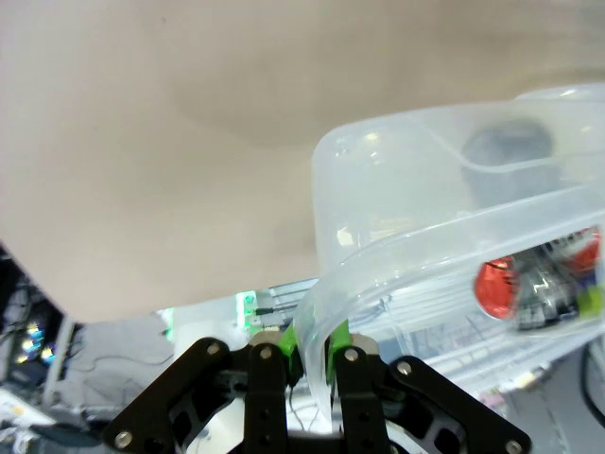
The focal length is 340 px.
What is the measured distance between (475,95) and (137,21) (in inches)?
12.42

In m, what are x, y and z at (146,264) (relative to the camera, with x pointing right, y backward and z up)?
(-0.190, -0.387, -0.039)

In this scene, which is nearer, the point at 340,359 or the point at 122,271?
the point at 340,359

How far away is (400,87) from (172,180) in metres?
0.233

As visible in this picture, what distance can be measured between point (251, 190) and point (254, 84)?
0.109 m

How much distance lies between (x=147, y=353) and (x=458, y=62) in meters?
2.299

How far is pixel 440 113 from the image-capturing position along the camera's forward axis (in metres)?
0.300

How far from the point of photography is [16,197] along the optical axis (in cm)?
29.6

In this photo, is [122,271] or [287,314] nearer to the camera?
[122,271]

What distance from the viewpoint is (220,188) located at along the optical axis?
1.092ft

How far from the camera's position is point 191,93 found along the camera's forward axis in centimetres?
26.5

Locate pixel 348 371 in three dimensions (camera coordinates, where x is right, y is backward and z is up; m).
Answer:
(0.015, -0.107, -0.046)

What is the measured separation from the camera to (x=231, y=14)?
0.227 meters

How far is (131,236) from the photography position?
35.7 centimetres

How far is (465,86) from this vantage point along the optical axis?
0.286 m

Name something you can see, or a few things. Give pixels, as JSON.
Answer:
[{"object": "red can", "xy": [492, 288]}]

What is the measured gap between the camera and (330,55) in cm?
25.9
